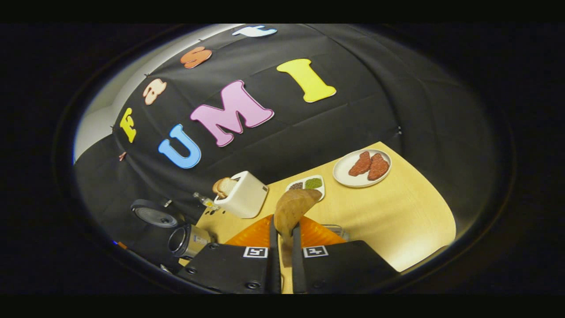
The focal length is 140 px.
[INFO] pixel x=329, y=240 depth value: 3.3 in
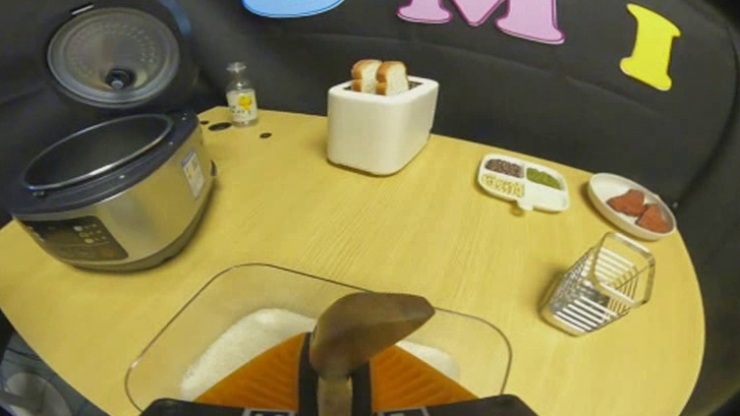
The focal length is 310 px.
[INFO] pixel x=140, y=165 depth value: 9.4 in
